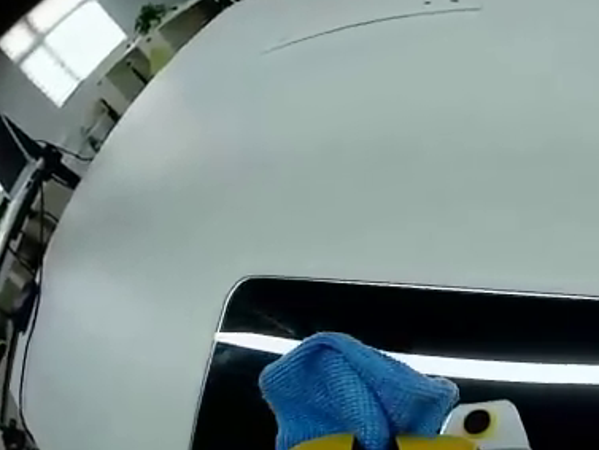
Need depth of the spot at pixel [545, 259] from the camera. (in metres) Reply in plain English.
0.122 m.
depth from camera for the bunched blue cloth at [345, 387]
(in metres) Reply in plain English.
Close to 0.096 m.
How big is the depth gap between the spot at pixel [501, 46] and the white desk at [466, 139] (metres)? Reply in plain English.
About 0.040 m.
